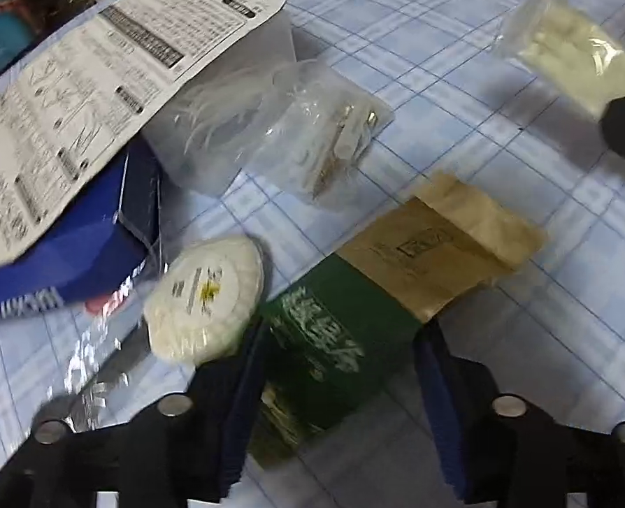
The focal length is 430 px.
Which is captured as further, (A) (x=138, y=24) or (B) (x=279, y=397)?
(A) (x=138, y=24)

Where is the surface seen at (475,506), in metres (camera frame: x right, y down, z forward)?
(0.047, 0.077, 0.107)

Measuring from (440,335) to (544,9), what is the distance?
0.330 ft

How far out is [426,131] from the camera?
17.9 centimetres

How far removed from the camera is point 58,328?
0.558 ft

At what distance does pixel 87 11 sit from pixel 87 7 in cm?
10.3

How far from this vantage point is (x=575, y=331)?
0.406ft

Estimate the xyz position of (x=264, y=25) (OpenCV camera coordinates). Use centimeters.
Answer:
(-2.1, -9.2, 15.7)

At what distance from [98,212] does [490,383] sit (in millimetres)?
130

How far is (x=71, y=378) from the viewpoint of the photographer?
0.156 meters

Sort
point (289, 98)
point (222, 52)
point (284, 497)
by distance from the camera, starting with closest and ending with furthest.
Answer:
1. point (284, 497)
2. point (222, 52)
3. point (289, 98)

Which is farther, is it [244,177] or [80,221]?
[244,177]

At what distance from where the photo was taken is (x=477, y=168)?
0.164 meters

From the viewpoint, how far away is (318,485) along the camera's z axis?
0.121m

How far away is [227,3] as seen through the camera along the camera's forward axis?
152 millimetres

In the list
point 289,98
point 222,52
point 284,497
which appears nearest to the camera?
point 284,497

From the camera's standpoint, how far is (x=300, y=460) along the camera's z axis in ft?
0.412

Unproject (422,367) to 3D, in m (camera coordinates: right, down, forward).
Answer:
(0.028, 0.030, 0.108)

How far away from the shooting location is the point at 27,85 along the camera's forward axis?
16.7 cm

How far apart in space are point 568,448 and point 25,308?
0.181 metres

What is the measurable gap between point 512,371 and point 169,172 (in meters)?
0.153

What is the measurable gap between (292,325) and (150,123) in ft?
0.293
